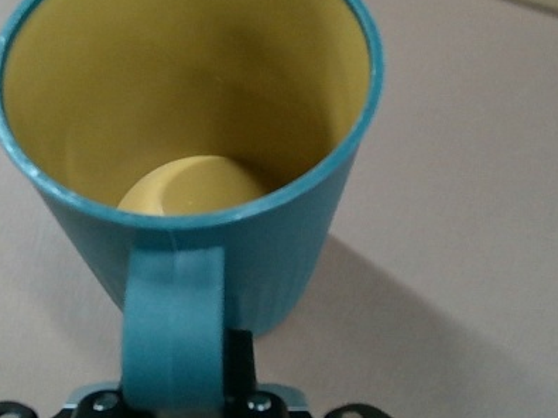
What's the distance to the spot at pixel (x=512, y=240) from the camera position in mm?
199 mm
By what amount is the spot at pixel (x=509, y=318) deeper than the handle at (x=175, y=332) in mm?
91 mm
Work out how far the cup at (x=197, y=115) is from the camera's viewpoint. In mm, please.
174 mm
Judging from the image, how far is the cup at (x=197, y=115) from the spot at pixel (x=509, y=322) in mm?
120 mm
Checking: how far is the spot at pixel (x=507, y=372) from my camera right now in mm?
177 mm
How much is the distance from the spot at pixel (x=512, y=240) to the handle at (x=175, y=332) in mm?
144 mm
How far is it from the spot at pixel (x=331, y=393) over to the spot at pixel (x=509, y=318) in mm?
62 mm
